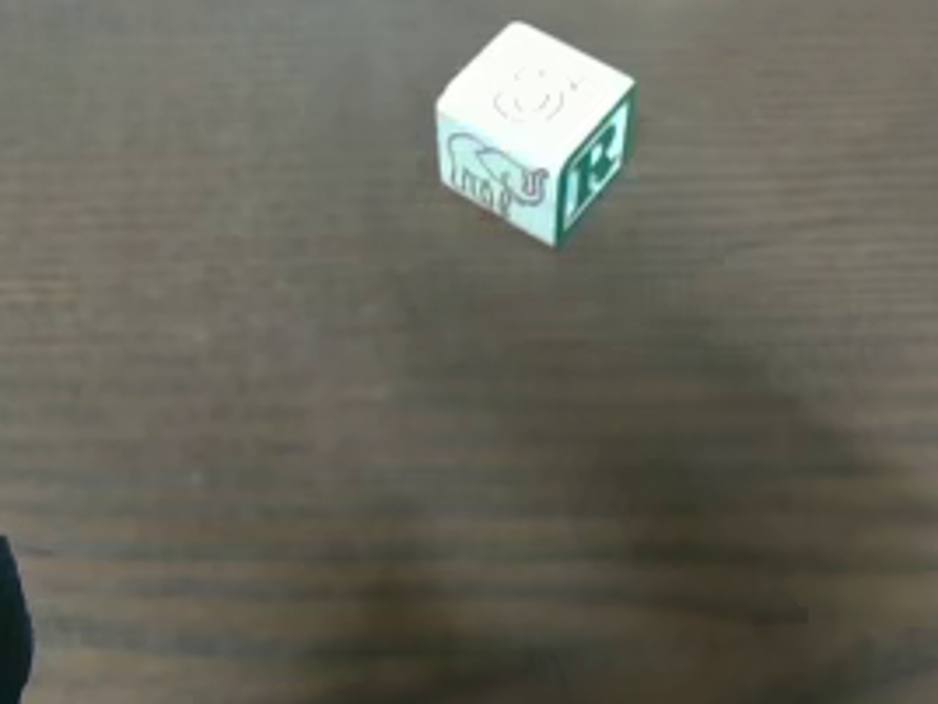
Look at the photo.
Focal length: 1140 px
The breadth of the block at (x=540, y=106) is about 4 cm.
